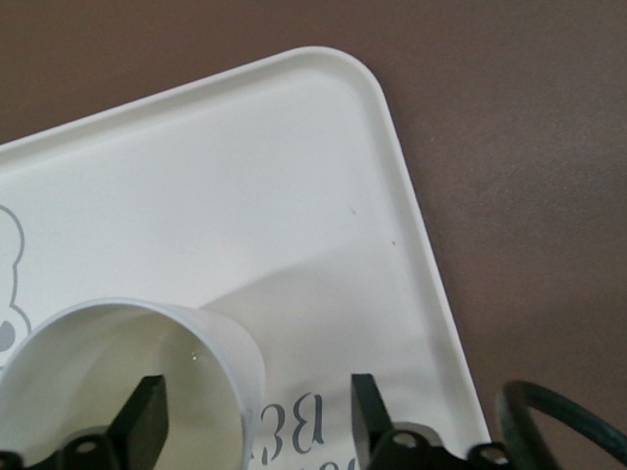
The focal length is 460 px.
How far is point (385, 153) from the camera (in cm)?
20.5
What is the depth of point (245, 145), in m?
0.217
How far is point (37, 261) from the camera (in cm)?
22.5
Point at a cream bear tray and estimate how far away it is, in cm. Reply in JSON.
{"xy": [243, 193], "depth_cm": 21.4}
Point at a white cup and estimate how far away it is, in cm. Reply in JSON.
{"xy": [71, 377], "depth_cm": 16.5}
